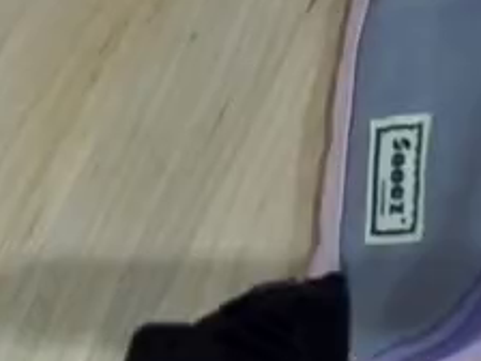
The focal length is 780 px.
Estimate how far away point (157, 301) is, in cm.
27.4
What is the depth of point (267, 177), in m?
0.29
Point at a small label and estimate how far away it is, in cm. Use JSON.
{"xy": [396, 166], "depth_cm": 23.2}
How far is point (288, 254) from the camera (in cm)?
28.6
